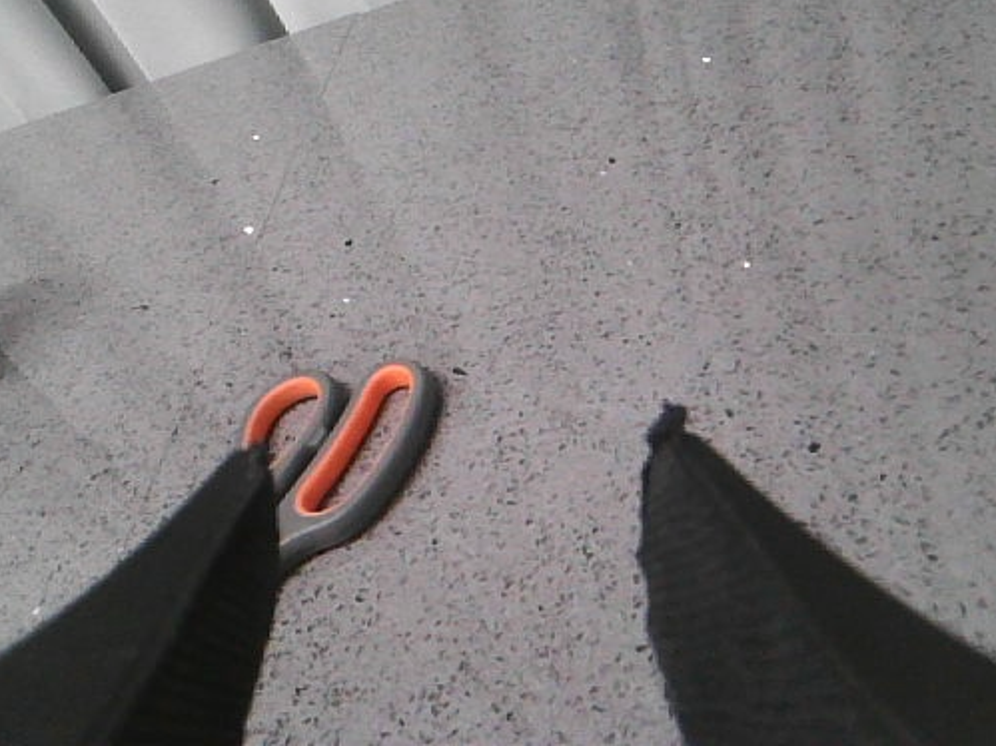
**Question:** Teleop check — nudging the hand 70 mm forward, would it still be short of the scissors? (Y/N)
**Answer:** Y

**Question:** Operator question: is the scissors on the right of the gripper? (Y/N)
**Answer:** N

